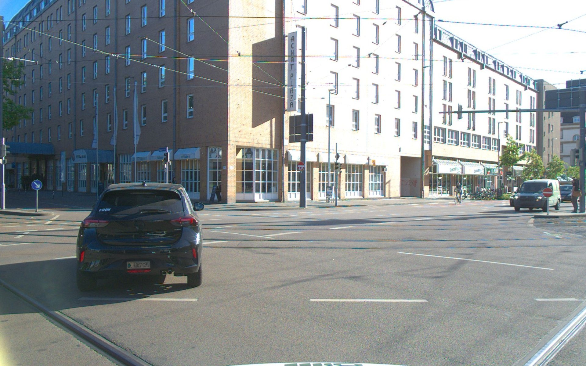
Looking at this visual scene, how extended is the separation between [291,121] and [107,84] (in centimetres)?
2391

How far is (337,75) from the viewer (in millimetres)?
43161

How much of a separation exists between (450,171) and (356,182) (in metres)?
18.6

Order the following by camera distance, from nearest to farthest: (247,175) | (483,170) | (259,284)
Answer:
(259,284) < (247,175) < (483,170)

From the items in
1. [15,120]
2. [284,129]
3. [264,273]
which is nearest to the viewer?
[264,273]

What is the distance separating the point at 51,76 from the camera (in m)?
63.9

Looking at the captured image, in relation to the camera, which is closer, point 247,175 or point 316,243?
point 316,243

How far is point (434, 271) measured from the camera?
8452 millimetres

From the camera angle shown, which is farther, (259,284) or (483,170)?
(483,170)

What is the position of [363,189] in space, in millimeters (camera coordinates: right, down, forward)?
(6173, 828, 46546)

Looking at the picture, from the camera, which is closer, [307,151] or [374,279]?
[374,279]

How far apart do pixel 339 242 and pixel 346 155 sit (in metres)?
32.0

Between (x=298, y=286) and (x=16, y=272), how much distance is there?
4.99 meters

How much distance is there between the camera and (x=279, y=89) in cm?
3757

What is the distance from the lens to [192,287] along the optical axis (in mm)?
6720

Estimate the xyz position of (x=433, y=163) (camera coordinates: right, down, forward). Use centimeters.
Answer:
(1639, -189, 5933)

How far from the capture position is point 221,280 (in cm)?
773

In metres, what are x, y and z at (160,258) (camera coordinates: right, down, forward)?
(-1.74, 0.95, 6.26)

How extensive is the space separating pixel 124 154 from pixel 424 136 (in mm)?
31962

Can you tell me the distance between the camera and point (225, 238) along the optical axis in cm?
1331

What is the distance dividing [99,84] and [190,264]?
4941 centimetres

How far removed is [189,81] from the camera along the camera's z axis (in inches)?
1489

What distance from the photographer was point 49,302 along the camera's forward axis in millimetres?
6045
